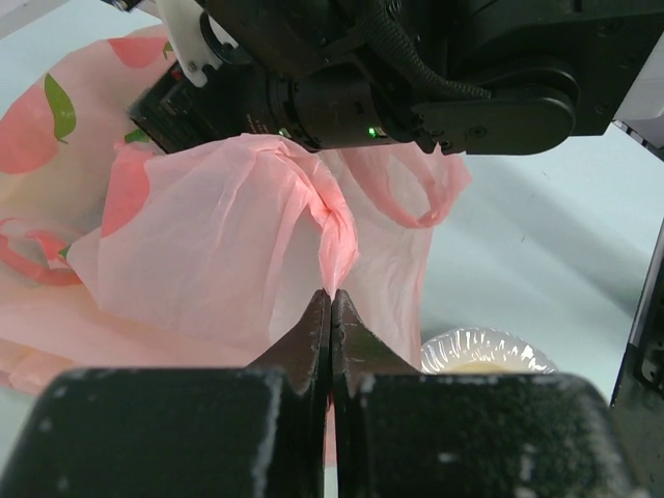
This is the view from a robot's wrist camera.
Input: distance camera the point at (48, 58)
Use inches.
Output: 15.3 in
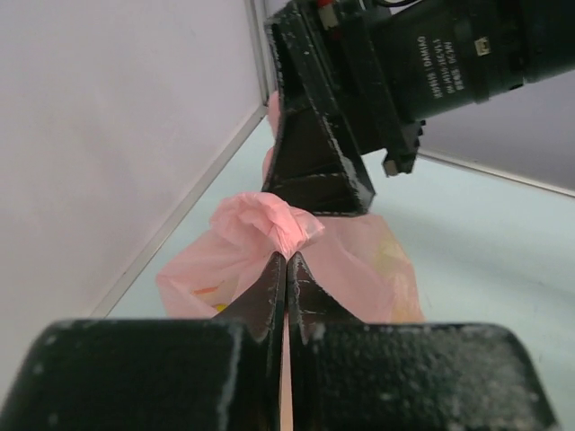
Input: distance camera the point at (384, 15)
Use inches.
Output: 6.0 in
